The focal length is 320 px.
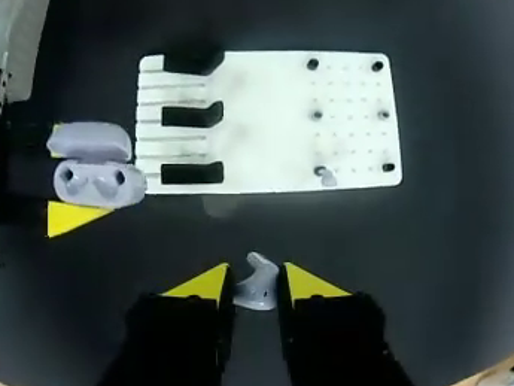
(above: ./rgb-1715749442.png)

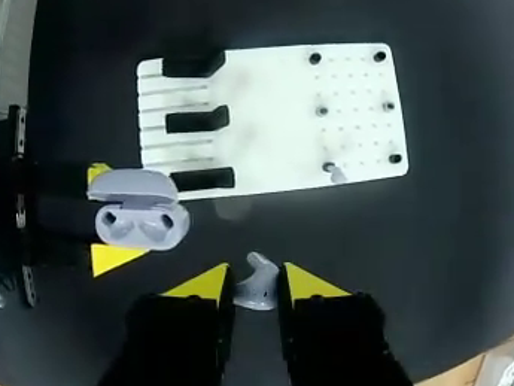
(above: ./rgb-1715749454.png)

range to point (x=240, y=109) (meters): 0.324
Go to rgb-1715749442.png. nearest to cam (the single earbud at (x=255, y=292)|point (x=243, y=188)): single earbud at (x=255, y=292)
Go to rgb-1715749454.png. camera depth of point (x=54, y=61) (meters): 0.317
